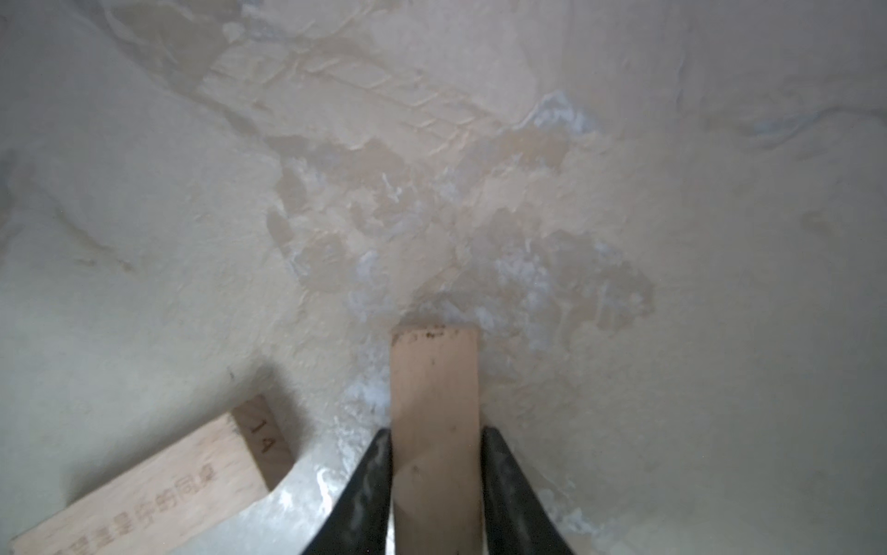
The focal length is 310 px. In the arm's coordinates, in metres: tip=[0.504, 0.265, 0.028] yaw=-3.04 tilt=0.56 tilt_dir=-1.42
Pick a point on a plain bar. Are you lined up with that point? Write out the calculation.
Plain bar: pixel (434, 431)
Where the gripper would land: (435, 451)
Gap right in the picture ~ 0.000 m
Gap up in the picture ~ 0.010 m
Picture right, in the arm's axes = (cos(yaw), sin(yaw)) = (cos(-3.04), sin(-3.04)) = (-0.995, -0.101)
Picture up, in the arm's axes = (-sin(yaw), cos(yaw)) = (0.101, -0.995)
Move = gap right * picture right + gap up * picture up = 0.000 * (-0.995, -0.101) + 0.010 * (0.101, -0.995) = (0.001, -0.010) m
Target = tip + move = (0.504, 0.265) + (0.001, -0.010) = (0.505, 0.255) m
Distance to move = sqrt(0.001**2 + (-0.010)**2) = 0.010 m
Lined up (within 0.02 m)? 0.010 < 0.02, so yes
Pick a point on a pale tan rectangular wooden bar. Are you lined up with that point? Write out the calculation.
Pale tan rectangular wooden bar: pixel (434, 374)
Where the gripper would land: (435, 451)
Gap right in the picture ~ 0.000 m
Gap up in the picture ~ 0.024 m
Picture right, in the arm's axes = (cos(yaw), sin(yaw)) = (cos(-3.04), sin(-3.04)) = (-0.995, -0.101)
Picture up, in the arm's axes = (-sin(yaw), cos(yaw)) = (0.101, -0.995)
Move = gap right * picture right + gap up * picture up = 0.000 * (-0.995, -0.101) + 0.024 * (0.101, -0.995) = (0.002, -0.024) m
Target = tip + move = (0.504, 0.265) + (0.002, -0.024) = (0.506, 0.241) m
Distance to move = sqrt(0.002**2 + (-0.024)**2) = 0.024 m
Lined up (within 0.02 m)? 0.024 >= 0.02, so no
